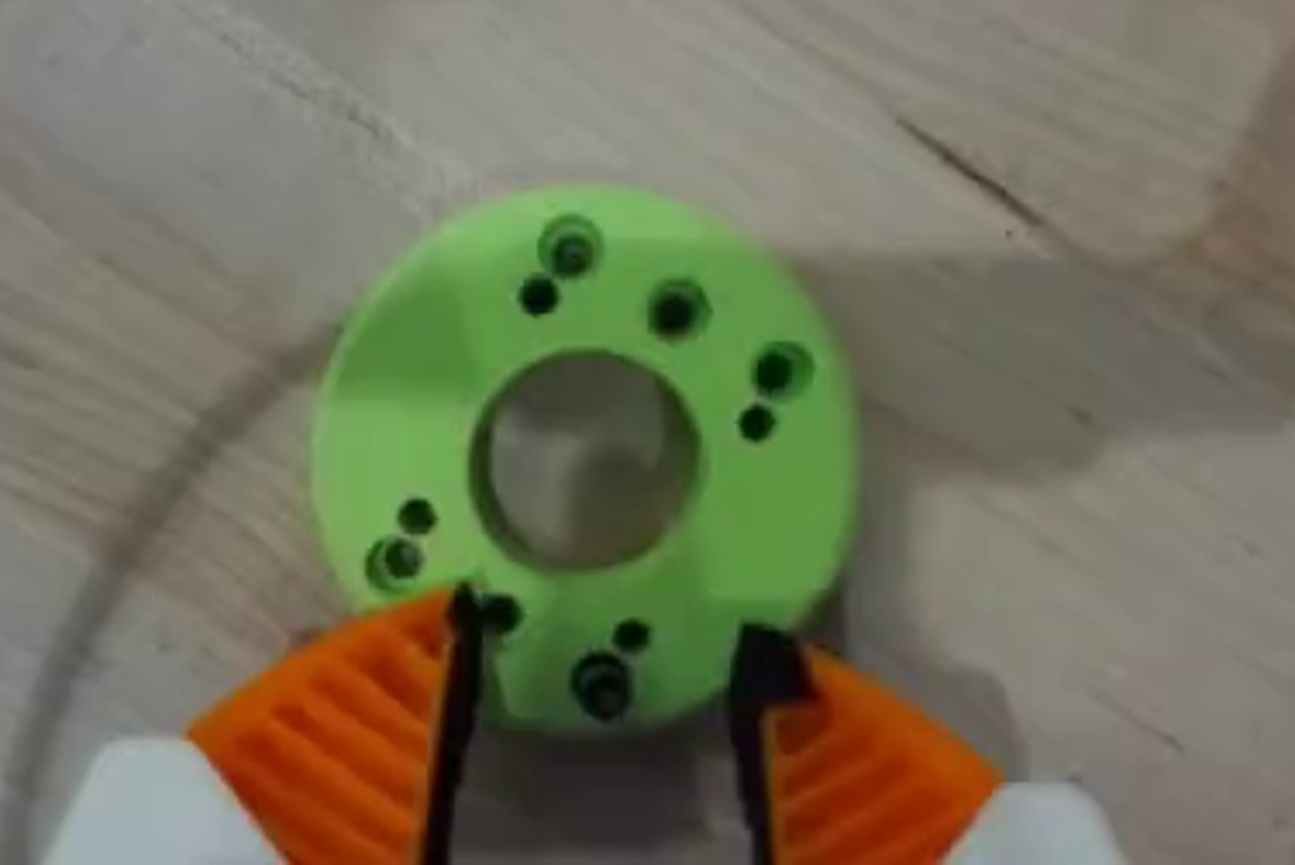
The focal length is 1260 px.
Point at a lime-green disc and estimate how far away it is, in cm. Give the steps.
Position in the image: (576, 270)
Endpoints: (384, 282), (801, 622)
Size in the image = sqrt((801 - 384)**2 + (622 - 282)**2) = 538 px
Actual size ~ 8.7 cm
Depth = focal length * actual size / size in the image = 1260 * 8.7 / 538 = 20.4 cm
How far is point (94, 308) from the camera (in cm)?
21.4
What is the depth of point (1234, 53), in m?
0.21
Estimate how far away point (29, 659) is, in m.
0.22
